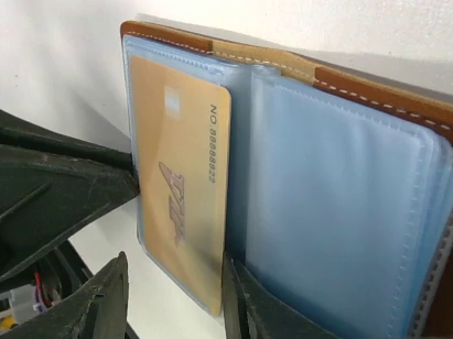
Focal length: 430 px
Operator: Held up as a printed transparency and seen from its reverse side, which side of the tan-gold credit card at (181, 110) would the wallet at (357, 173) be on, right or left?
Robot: left
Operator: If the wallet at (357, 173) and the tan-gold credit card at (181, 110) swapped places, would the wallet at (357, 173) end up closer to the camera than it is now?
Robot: no
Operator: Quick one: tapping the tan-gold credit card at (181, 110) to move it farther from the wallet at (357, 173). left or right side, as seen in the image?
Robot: right
